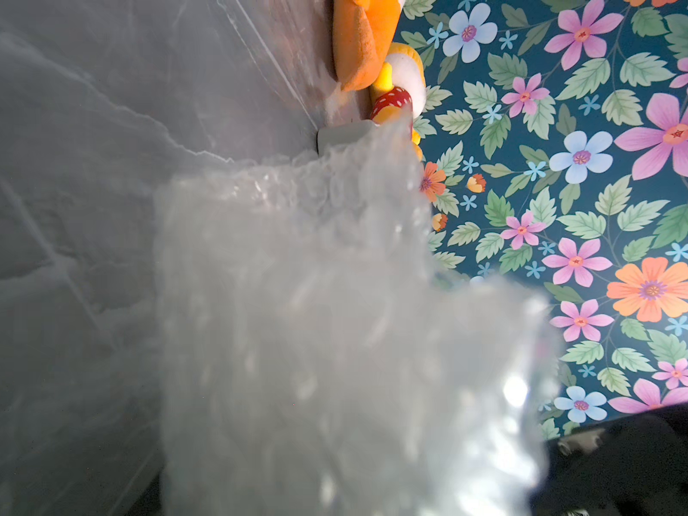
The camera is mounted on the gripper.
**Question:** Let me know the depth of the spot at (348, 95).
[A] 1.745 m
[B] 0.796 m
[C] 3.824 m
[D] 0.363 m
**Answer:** [D] 0.363 m

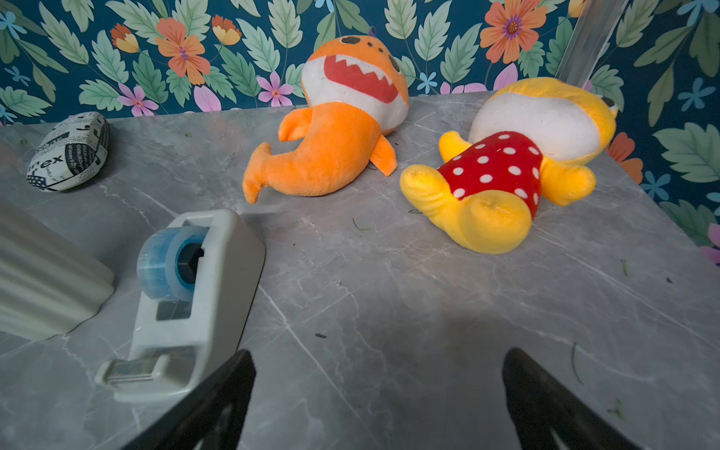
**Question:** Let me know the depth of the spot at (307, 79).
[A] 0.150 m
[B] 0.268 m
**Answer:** [B] 0.268 m

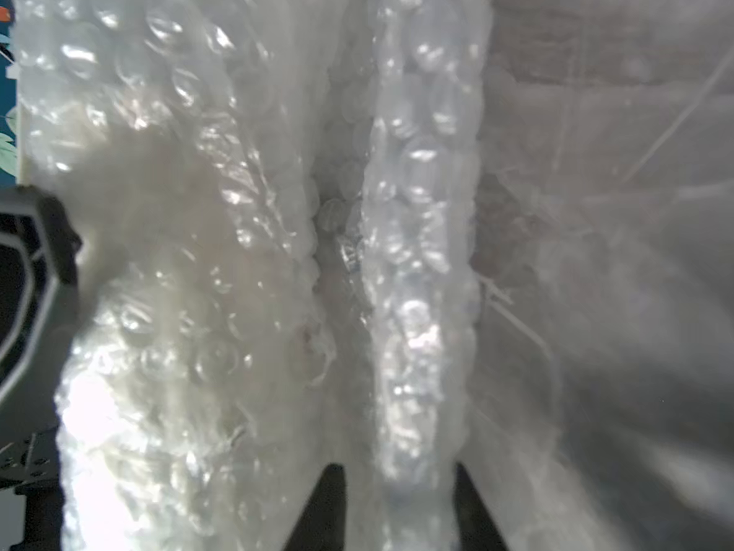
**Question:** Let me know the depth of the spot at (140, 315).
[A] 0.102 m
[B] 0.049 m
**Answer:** [A] 0.102 m

